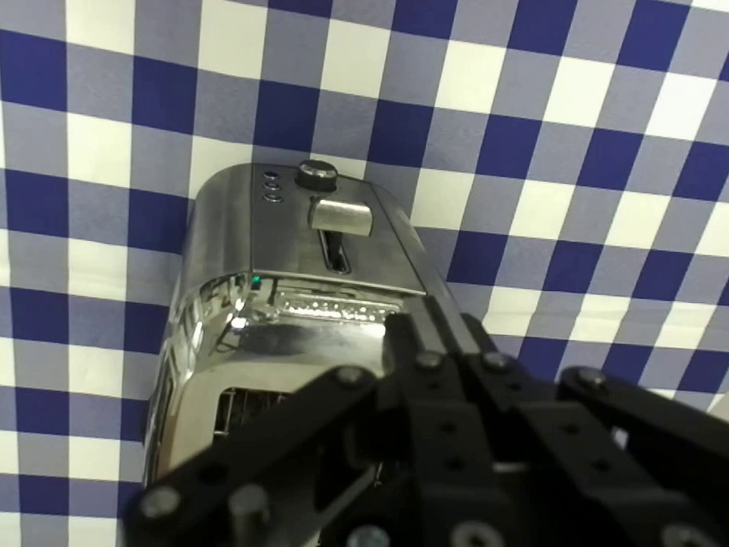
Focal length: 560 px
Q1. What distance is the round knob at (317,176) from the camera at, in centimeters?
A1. I'd estimate 33.5 centimeters.

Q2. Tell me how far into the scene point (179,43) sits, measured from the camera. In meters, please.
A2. Close to 0.345 meters.

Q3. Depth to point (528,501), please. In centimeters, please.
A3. The camera is 9.2 centimeters from point (528,501).

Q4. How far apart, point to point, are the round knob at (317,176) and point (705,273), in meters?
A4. Roughly 0.349 meters.

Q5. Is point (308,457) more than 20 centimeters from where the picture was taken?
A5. no

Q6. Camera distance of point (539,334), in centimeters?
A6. The camera is 48.0 centimeters from point (539,334).

